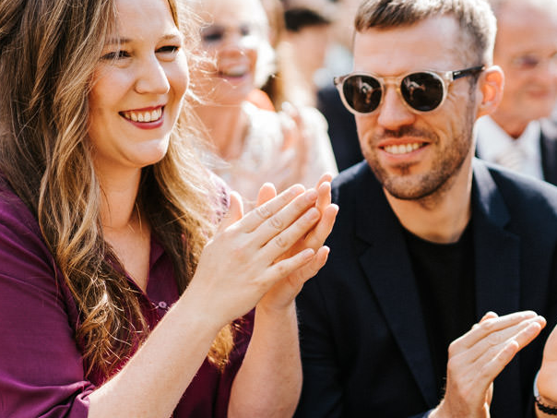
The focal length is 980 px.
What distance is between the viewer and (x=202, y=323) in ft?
6.46

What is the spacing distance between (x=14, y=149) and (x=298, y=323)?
35.6 inches

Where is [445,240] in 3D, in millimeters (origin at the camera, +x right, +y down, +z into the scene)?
(488, 91, 2842)

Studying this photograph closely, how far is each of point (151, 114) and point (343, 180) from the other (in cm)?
78

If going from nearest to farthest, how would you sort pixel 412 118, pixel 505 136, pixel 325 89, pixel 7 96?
pixel 7 96 → pixel 412 118 → pixel 505 136 → pixel 325 89

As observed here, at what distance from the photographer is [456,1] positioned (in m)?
2.86

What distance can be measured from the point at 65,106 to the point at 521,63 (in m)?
2.86

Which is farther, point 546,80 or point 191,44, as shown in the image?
point 546,80

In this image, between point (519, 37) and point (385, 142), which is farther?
point (519, 37)

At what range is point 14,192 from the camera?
2.19 meters

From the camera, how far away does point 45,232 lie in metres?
2.16

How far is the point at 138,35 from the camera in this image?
89.7 inches

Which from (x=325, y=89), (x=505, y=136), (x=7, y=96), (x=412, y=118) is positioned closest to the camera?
(x=7, y=96)

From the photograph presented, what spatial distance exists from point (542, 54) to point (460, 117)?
6.27 ft

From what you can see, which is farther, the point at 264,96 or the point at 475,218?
the point at 264,96

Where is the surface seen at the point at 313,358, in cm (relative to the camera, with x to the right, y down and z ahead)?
(9, 41, 269)

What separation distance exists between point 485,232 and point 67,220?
1214 millimetres

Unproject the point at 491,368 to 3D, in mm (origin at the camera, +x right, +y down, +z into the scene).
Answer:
(485, 365, 2216)

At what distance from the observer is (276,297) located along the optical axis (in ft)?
7.67

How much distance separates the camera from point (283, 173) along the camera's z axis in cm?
435

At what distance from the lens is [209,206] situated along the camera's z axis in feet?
8.77

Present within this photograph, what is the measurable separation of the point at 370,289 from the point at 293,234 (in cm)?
75

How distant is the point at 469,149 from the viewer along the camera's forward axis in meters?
2.86
